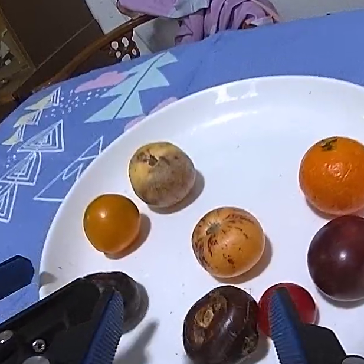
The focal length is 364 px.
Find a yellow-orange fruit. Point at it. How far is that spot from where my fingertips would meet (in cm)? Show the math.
Where the fingertips would meet: pixel (200, 304), depth ≈ 12.9 cm
Yellow-orange fruit: pixel (112, 224), depth ≈ 22.7 cm
Ahead = object depth − fingertip depth = 22.7 − 12.9 = 9.8 cm
Right of the fingertips ≈ -5.5 cm
Down from the fingertips ≈ -2.4 cm
Distance = √(ahead² + right² + down²) = √(9.8² + (-5.5)² + (-2.4)²) = 11.5 cm
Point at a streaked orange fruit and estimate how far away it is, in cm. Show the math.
Position in the image: (228, 243)
Edges: (208, 212), (249, 271)
Size in the image = √((249 − 208)² + (271 − 212)²) = 72 px
Actual size ≈ 3.9 cm
Distance = focal length × actual size ÷ size in the image = 364 × 3.9 ÷ 72 = 19.7 cm
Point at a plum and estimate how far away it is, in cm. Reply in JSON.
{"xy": [348, 258], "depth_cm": 14.8}
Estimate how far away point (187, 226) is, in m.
0.24
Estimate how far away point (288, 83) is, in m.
0.27
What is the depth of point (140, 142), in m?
0.30
